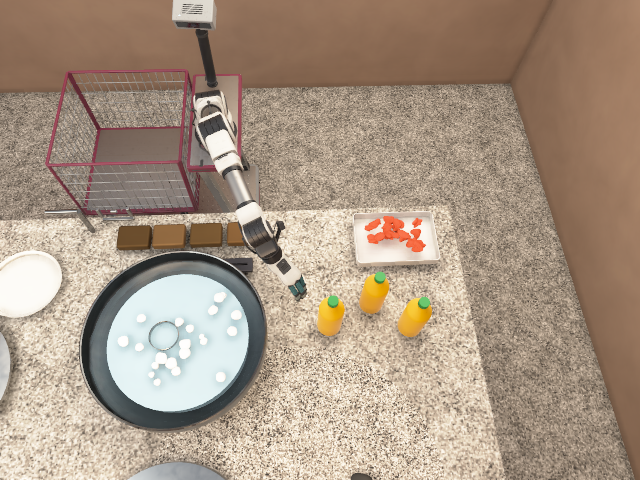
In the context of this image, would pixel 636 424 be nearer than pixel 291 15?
Yes

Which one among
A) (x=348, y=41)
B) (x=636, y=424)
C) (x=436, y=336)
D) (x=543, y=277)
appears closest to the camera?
(x=436, y=336)

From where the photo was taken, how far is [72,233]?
80.79 inches

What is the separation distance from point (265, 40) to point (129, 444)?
2355 mm

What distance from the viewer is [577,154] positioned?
271.8 cm

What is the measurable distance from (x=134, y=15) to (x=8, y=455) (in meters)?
2.305

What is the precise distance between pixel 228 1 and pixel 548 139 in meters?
2.043

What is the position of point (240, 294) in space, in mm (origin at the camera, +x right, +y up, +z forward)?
(-305, -209, 1909)

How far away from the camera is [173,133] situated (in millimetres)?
2534

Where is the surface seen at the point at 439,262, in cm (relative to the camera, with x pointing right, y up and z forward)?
(49.4, -9.3, 205.6)

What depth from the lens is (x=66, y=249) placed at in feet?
6.622

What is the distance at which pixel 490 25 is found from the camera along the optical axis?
303.5 centimetres

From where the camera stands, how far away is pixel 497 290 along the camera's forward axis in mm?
2768

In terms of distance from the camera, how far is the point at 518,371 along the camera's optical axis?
101.04 inches

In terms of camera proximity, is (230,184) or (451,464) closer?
(230,184)

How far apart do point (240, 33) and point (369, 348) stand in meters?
2.084

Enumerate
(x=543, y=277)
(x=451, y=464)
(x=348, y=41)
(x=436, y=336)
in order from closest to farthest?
1. (x=451, y=464)
2. (x=436, y=336)
3. (x=543, y=277)
4. (x=348, y=41)

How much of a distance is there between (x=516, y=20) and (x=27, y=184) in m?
3.102

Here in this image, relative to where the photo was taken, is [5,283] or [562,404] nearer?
[5,283]

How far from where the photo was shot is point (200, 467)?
1.637m

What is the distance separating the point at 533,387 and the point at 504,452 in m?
0.367

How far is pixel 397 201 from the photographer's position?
9.873 feet

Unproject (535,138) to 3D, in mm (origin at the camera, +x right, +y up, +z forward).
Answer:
(1373, 647, 3167)
